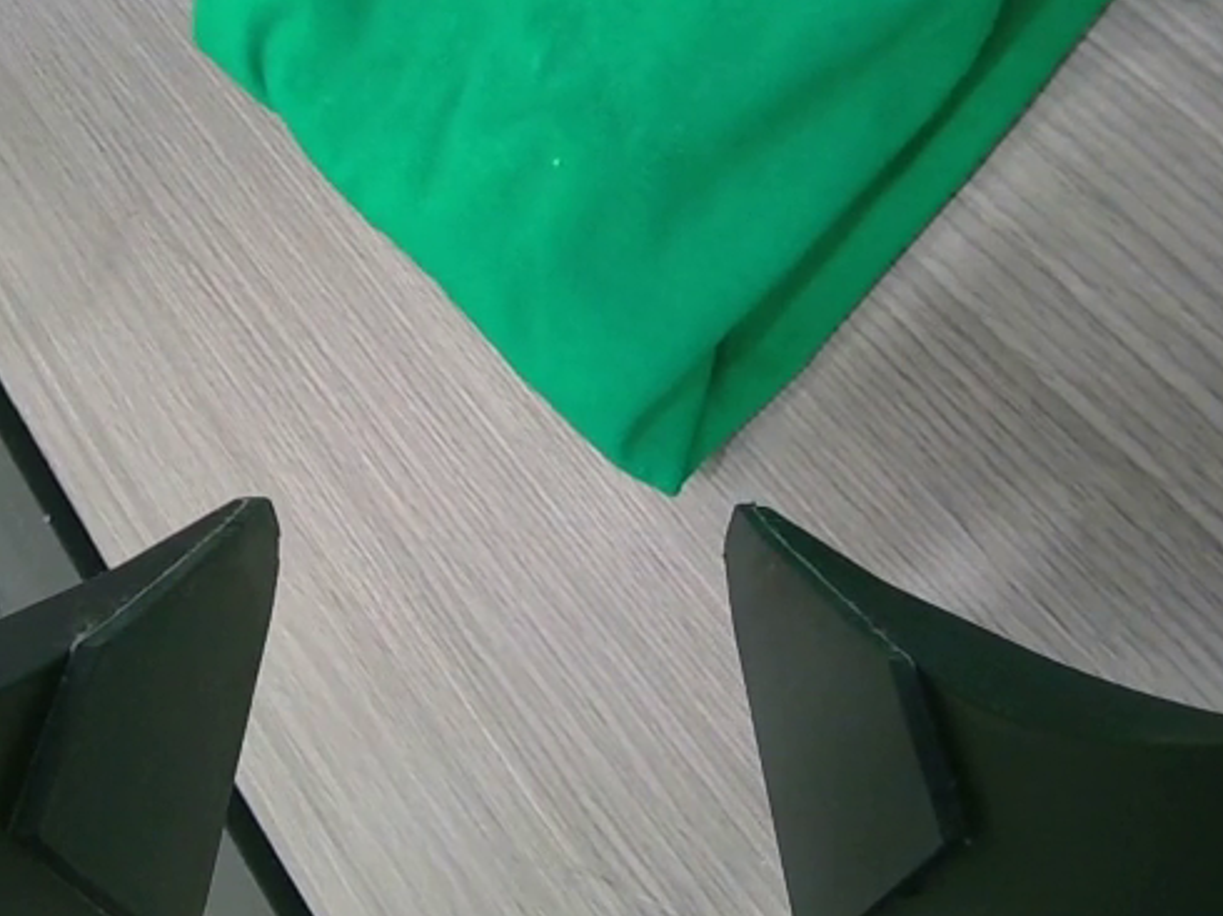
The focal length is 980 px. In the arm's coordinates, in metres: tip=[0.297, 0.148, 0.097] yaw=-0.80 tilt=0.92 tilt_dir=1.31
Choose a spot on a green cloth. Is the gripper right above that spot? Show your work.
Green cloth: at (652, 73)
Where the gripper would land: (700, 459)
Gap right in the image ≈ -0.003 m
Gap up in the image ≈ 0.078 m
Image right, in the arm's axes = (cos(yaw), sin(yaw)) = (cos(-0.80), sin(-0.80)) = (0.697, -0.717)
Image up, in the arm's axes = (-sin(yaw), cos(yaw)) = (0.717, 0.697)
Move = gap right × image right + gap up × image up = -0.003 × (0.697, -0.717) + 0.078 × (0.717, 0.697) = (0.054, 0.057) m
Goal = tip + move = (0.297, 0.148) + (0.054, 0.057) = (0.351, 0.205) m
Length of the move = √(0.054² + 0.057²) = 0.079 m
Lined up (within 0.02 m)? 0.079 ≥ 0.02, so no
